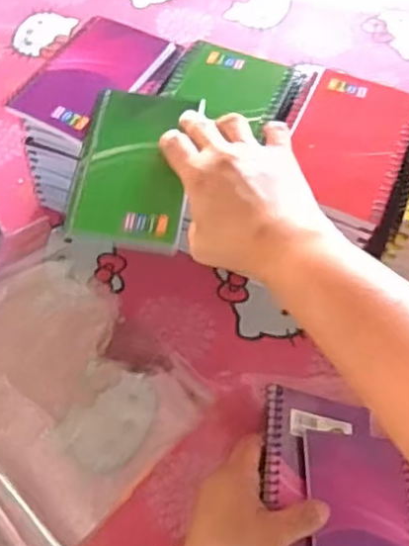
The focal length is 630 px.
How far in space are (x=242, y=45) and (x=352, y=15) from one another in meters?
0.142

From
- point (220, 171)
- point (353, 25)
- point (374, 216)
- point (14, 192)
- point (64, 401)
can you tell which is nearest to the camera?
point (220, 171)

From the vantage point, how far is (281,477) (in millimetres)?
456

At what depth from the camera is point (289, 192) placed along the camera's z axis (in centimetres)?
39.1

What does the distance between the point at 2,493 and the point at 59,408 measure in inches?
2.87

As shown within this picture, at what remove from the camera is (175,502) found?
18.68 inches

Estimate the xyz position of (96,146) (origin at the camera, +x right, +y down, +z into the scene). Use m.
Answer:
(-0.081, -0.094, 0.457)

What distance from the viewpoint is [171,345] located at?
0.533 metres

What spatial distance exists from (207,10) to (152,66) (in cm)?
26.6

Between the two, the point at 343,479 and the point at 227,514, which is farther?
the point at 343,479

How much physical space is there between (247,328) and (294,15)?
1.334 ft

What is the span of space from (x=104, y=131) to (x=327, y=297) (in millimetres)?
221

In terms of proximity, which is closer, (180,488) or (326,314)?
(326,314)

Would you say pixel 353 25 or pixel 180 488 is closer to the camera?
pixel 180 488

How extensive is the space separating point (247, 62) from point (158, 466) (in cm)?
32.6

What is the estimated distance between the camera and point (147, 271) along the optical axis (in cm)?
56.2

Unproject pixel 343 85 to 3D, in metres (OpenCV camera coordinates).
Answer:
(0.110, -0.150, 0.504)

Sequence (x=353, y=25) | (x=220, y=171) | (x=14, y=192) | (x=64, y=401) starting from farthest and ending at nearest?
(x=353, y=25), (x=14, y=192), (x=64, y=401), (x=220, y=171)

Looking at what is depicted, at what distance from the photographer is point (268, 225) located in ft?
1.211

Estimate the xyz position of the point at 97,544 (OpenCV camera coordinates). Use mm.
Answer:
(-76, 189, 456)

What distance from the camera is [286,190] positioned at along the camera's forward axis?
390 millimetres

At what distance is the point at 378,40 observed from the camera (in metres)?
0.721

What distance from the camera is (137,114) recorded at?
0.469 m
